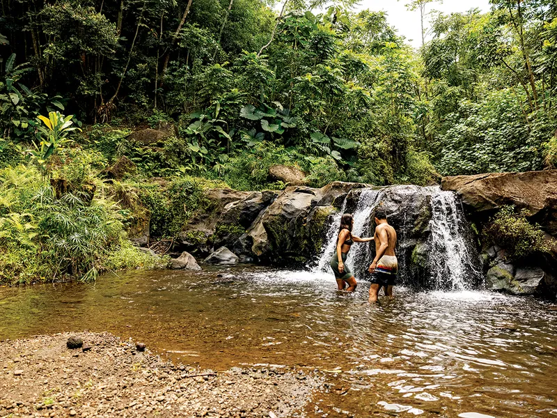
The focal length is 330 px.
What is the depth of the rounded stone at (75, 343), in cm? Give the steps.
Opposite edges: (66, 342), (83, 342)
Real size ≈ 18.4 cm
Size in pixels = 83 − 66 = 17 px
Distance from the camera = focal length × real size ÷ size in pixels = 330 × 18.4 ÷ 17 = 357.2 cm
